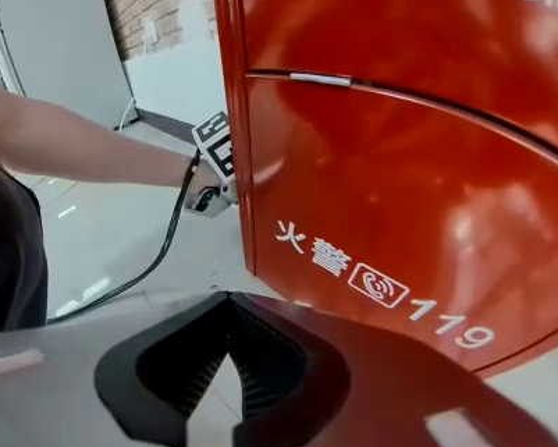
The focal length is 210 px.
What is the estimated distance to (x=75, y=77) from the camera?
0.524 m

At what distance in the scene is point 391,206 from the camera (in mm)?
131

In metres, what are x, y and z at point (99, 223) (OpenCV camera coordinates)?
(-0.456, 0.015, 0.422)

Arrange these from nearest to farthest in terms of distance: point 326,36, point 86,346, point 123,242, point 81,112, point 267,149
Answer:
1. point 326,36
2. point 267,149
3. point 86,346
4. point 123,242
5. point 81,112

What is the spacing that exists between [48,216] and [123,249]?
38.1 centimetres

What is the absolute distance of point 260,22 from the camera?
3.80 inches

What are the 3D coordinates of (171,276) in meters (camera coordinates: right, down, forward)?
(-0.193, 0.103, 0.355)

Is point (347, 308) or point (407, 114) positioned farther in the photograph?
point (347, 308)

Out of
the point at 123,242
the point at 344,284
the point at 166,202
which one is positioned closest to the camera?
the point at 344,284

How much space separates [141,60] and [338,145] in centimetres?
104.5

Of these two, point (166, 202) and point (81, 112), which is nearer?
point (166, 202)

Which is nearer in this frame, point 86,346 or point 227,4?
point 227,4

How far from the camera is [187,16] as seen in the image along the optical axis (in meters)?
0.388

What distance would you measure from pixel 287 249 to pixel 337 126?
14.8cm

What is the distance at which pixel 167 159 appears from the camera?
24.6 centimetres

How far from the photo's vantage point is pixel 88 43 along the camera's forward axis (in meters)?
0.487

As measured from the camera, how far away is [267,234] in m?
0.243

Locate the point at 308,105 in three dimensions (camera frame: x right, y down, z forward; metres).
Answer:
(0.021, -0.073, 0.121)

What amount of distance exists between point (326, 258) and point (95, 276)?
445 mm

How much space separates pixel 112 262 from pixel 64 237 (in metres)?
0.209

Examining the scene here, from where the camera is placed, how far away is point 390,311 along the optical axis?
0.188 meters

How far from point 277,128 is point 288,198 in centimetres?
6.2

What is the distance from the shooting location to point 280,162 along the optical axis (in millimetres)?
166
